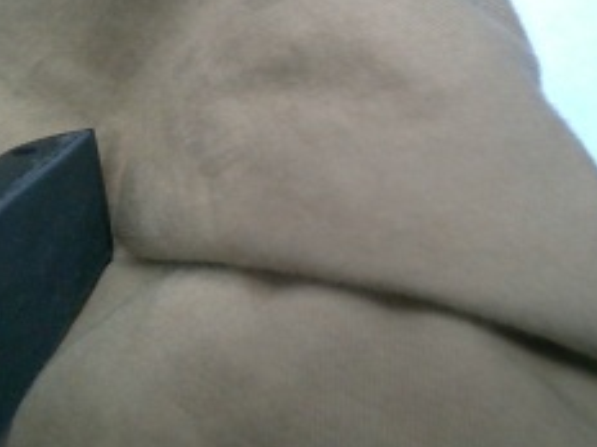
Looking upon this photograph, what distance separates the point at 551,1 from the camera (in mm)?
169

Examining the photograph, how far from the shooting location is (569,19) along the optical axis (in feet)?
0.55

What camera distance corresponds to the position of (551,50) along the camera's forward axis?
16.5 cm

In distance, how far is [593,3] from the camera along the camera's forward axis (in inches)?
6.72
